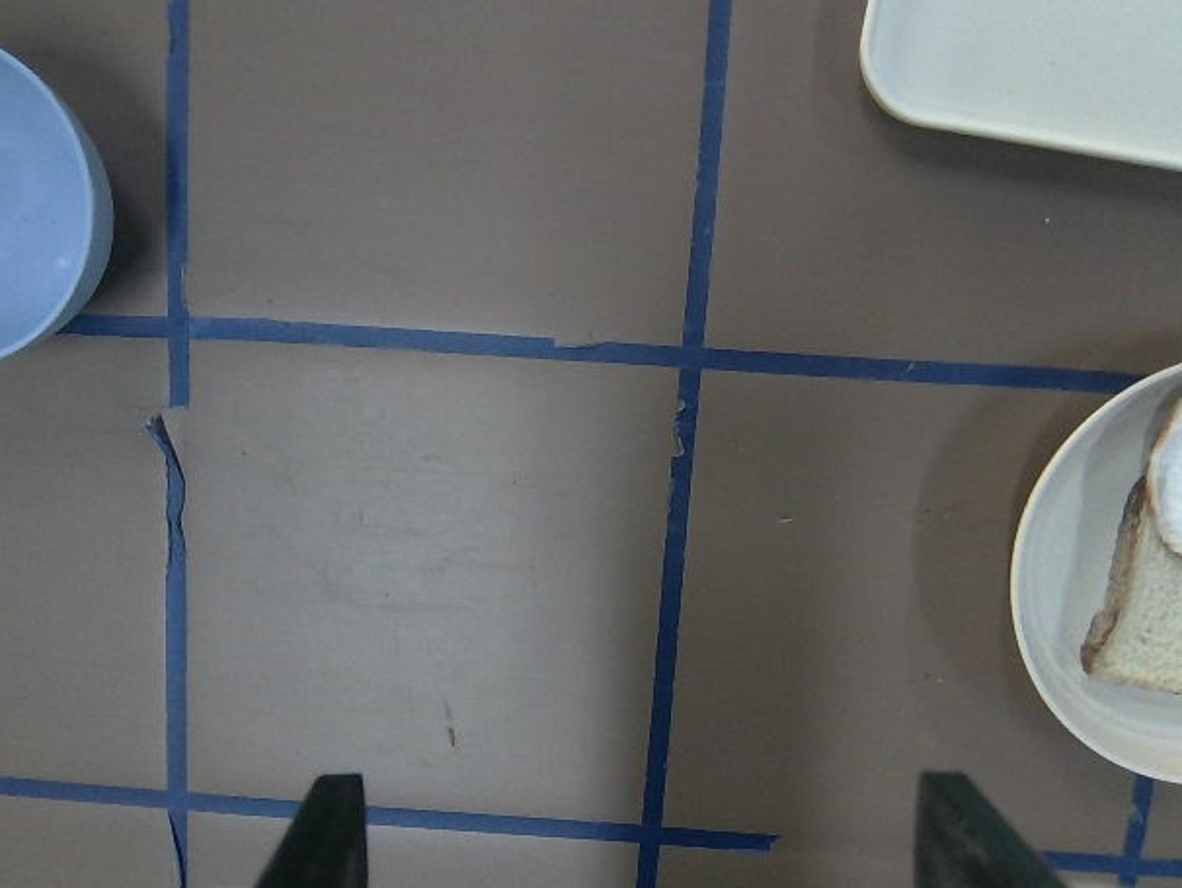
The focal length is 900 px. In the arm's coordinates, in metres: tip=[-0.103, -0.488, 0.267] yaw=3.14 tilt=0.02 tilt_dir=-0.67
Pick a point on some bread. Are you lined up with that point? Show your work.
Bread: pixel (1132, 645)
Where the gripper would land: (604, 535)
Offset right in the image ≈ 0.241 m
Offset up in the image ≈ -0.053 m
Image right, in the arm's axes = (cos(yaw), sin(yaw)) = (cos(3.14), sin(3.14)) = (-1.000, 0.002)
Image up, in the arm's axes = (-sin(yaw), cos(yaw)) = (-0.002, -1.000)
Move = offset right × image right + offset up × image up = 0.241 × (-1.000, 0.002) + (-0.053) × (-0.002, -1.000) = (-0.241, 0.053) m
New position = tip + move = (-0.103, -0.488) + (-0.241, 0.053) = (-0.344, -0.435) m
Length of the move = √((-0.241)² + 0.053²) = 0.247 m
Lined up (within 0.02 m)? 0.247 ≥ 0.02, so no
